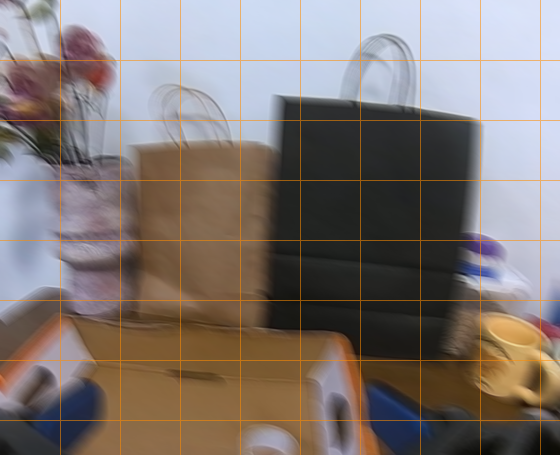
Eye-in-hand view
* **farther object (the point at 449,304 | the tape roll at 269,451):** the point at 449,304
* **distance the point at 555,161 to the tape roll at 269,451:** 24 inches
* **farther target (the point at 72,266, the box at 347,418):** the point at 72,266
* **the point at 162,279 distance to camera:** 24 inches
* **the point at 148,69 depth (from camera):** 23 inches
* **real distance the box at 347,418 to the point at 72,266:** 18 inches
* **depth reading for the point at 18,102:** 16 inches
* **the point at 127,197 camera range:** 23 inches
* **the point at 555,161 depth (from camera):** 21 inches
